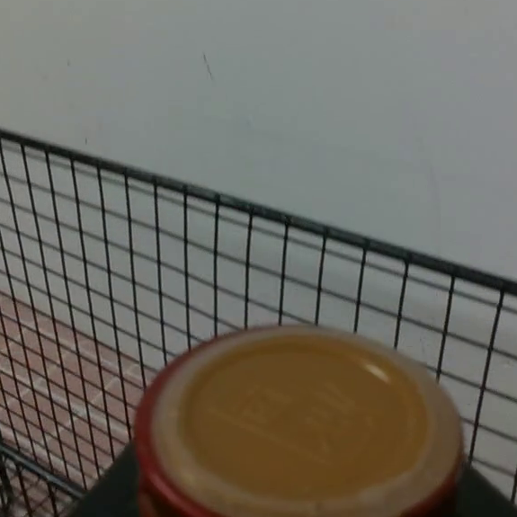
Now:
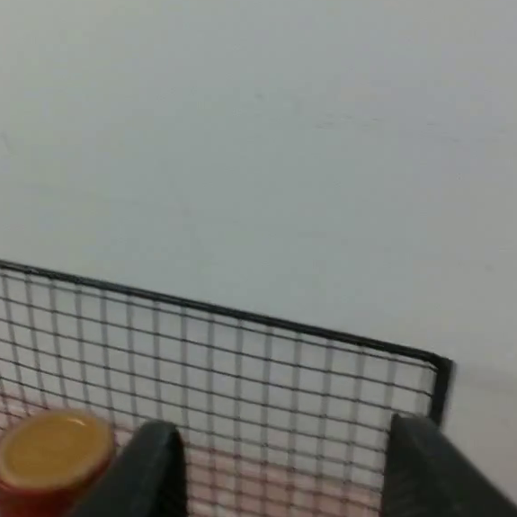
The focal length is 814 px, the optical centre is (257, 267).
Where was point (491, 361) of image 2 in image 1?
out of view
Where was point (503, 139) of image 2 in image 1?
out of view
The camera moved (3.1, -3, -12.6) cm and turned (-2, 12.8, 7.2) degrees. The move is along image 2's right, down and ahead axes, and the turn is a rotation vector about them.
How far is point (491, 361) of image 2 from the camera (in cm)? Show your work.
Same point in image 1: out of view, so can't triangulate
Depth by eye ≈ 47.3 cm
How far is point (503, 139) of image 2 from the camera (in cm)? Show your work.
Same point in image 1: out of view, so can't triangulate
Depth by eye ≈ 39.4 cm
